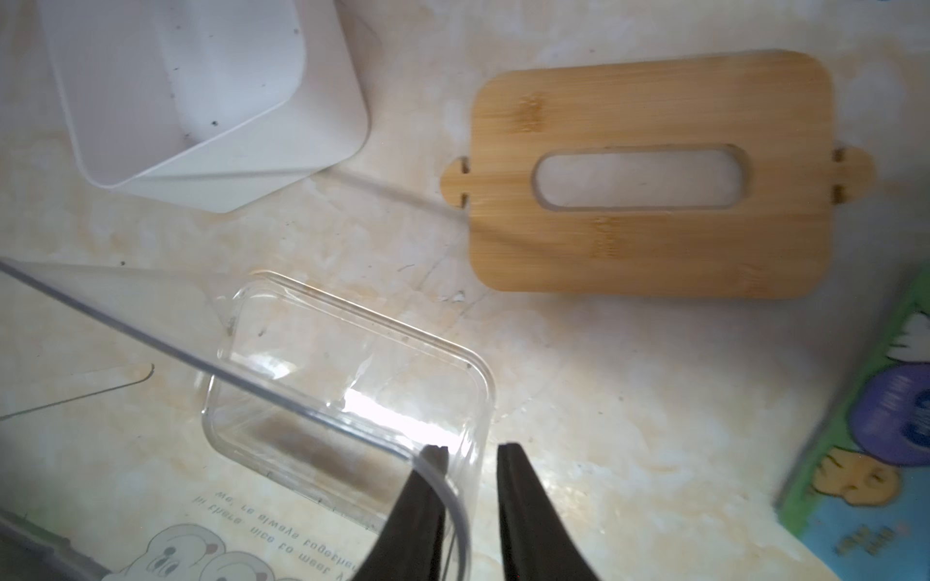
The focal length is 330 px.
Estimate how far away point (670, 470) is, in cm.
16.8
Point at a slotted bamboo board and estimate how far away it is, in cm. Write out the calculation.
Position in the image: (751, 105)
Opposite edges: (657, 62), (657, 295)
Size in the image = 295 - 62 = 233 px
Physical size ≈ 11.4 cm
Distance = focal length × physical size / size in the image = 330 × 11.4 / 233 = 16.1 cm
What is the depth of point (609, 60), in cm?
17.5
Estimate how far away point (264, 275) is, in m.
0.20
